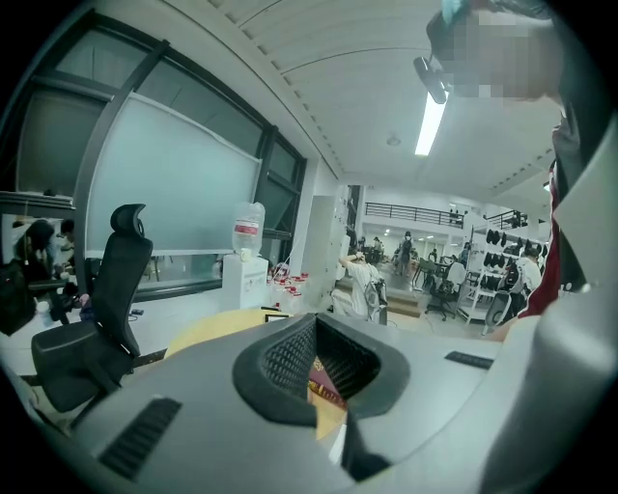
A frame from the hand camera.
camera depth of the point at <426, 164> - 2.07 m
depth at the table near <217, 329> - 0.45 m
